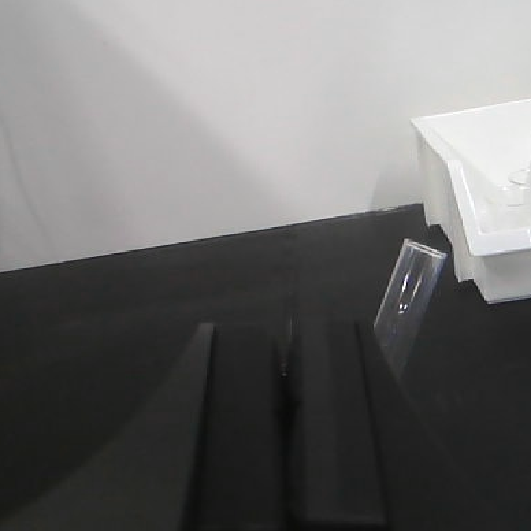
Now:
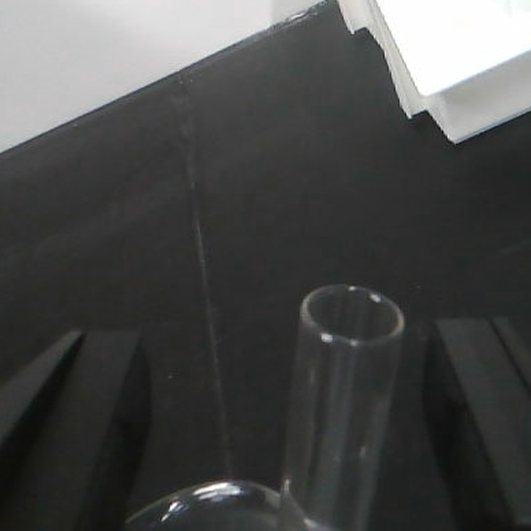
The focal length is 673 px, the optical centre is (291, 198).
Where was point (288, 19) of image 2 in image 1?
[381, 210]
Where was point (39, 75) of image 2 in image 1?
[193, 198]
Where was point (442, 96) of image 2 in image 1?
[486, 262]
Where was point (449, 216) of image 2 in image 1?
[474, 343]
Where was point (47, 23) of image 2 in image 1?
[214, 164]
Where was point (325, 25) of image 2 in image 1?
[408, 218]
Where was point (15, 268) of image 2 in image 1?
[142, 318]
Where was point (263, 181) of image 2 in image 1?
[343, 301]
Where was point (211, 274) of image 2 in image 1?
[294, 346]
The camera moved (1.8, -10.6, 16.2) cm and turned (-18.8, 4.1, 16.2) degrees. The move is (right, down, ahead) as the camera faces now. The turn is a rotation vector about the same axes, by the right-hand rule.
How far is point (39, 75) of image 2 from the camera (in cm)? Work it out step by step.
Same point in image 1: (193, 198)
Lens distortion: small
Without the rotation = (193, 198) rotated by (18.8, -4.1, -16.2) degrees = (109, 8)
Disparity in x = 109 - 39 = 70 px
Pixels from centre = 109 - 291 = -182 px
Depth = (focal length × move right - pixels from centre × move ahead) / disparity = (673 × 1.8 - (-182) × 16.2) / 70 = (1211.4 - (-2948.4)) / 70 = 4159.8 / 70 = 59.4 cm
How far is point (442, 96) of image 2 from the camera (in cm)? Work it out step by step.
Same point in image 1: (486, 262)
Lens distortion: small
Without the rotation = (486, 262) rotated by (18.8, -4.1, -16.2) degrees = (420, -10)
Disparity in y = -10 - 96 = -106 px
Pixels from centre = -10 - 198 = -208 px
Depth = (focal length × move down - pixels from centre × move ahead) / disparity = (673 × (-10.6) - (-208) × 16.2) / (-106) = (-7133.8 - (-3369.6)) / (-106) = -3764.2 / (-106) = 35.5 cm
